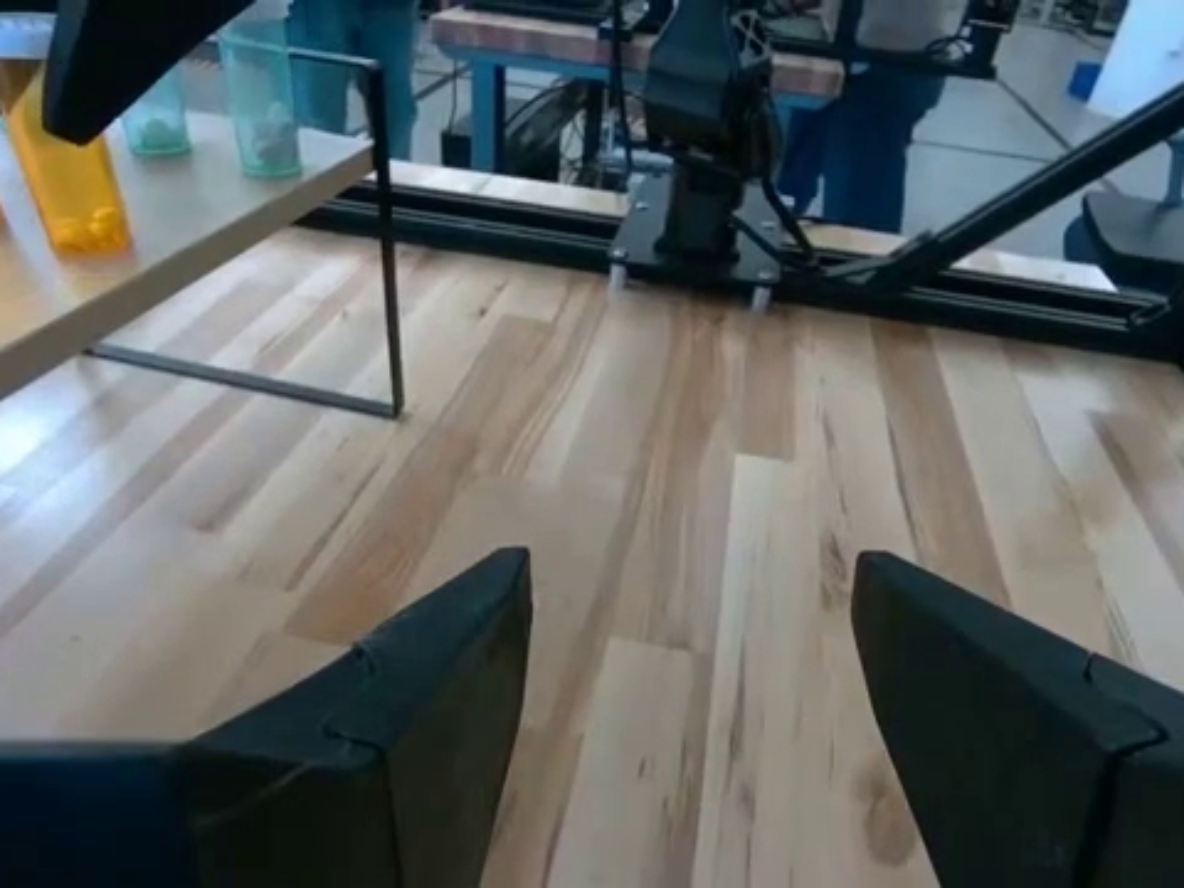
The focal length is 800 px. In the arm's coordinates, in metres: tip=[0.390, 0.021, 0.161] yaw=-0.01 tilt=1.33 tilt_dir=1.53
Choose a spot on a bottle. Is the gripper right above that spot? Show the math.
Bottle: pixel (72, 183)
Going straight down, the gripper lands: below the picture
Error right in the picture ~ -0.177 m
Error up in the picture ~ 0.158 m
Picture right, in the arm's axes = (cos(yaw), sin(yaw)) = (cos(-0.01), sin(-0.01)) = (1.000, -0.010)
Picture up, in the arm's axes = (-sin(yaw), cos(yaw)) = (0.010, 1.000)
Move = error right * picture right + error up * picture up = -0.177 * (1.000, -0.010) + 0.158 * (0.010, 1.000) = (-0.175, 0.160) m
New position = tip + move = (0.390, 0.021) + (-0.175, 0.160) = (0.215, 0.181) m
Length of the move = sqrt((-0.175)**2 + 0.160**2) = 0.237 m
Lined up (within 0.02 m)? 0.237 >= 0.02, so no
